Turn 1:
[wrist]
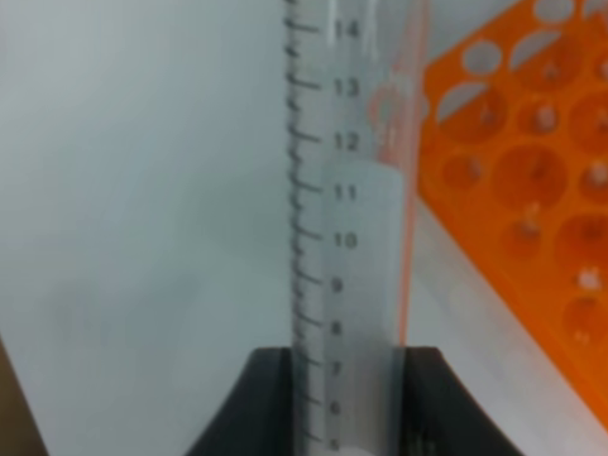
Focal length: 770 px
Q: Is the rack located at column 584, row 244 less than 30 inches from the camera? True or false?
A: true
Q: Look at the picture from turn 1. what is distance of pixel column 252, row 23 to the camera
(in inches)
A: Along the camera's viewing axis, pixel column 252, row 23 is 16.7 inches out.
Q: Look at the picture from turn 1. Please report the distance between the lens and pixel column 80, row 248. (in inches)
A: Pixel column 80, row 248 appears at a camera distance of 16.0 inches.
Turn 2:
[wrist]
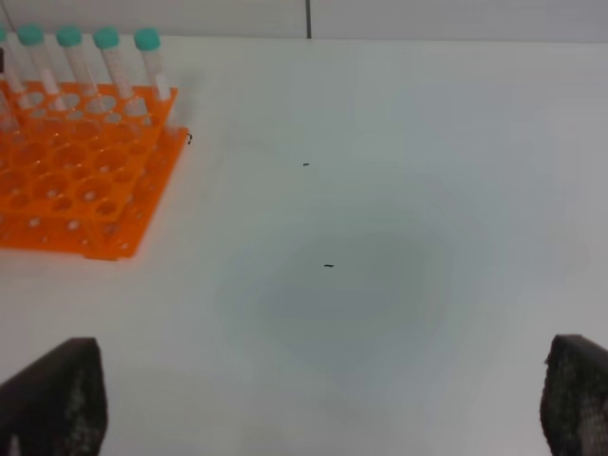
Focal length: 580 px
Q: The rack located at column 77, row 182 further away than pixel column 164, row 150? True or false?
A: false
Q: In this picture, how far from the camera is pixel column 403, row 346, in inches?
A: Seen from the camera, pixel column 403, row 346 lies at a depth of 16.7 inches.
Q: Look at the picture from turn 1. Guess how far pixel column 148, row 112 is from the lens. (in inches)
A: The estimated depth of pixel column 148, row 112 from the camera is 16.7 inches.
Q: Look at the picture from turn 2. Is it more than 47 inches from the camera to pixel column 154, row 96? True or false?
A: false
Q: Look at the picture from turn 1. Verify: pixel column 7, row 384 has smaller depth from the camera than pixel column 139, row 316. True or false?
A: false
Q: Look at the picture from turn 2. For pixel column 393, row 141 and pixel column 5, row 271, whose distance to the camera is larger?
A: Of pixel column 393, row 141 and pixel column 5, row 271, the one sitting further away is pixel column 393, row 141.
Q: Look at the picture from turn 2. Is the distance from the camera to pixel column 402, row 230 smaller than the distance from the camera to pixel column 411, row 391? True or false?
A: false
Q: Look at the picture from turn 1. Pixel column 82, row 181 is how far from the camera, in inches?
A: The photo places pixel column 82, row 181 at a depth of 16.6 inches.
